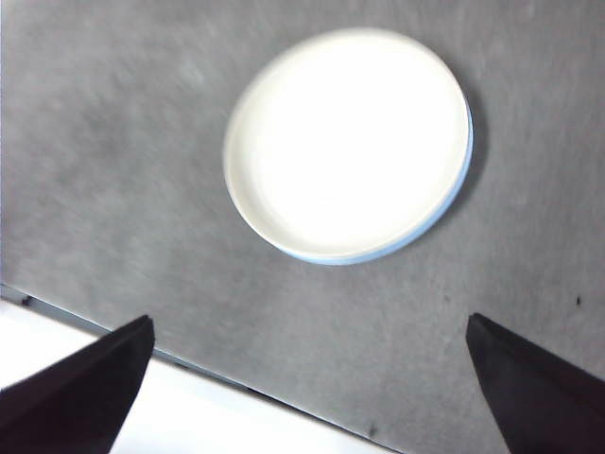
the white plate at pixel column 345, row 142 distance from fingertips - 0.275 m
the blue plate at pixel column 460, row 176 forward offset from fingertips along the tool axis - 0.198 m
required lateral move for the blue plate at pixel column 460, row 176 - Right
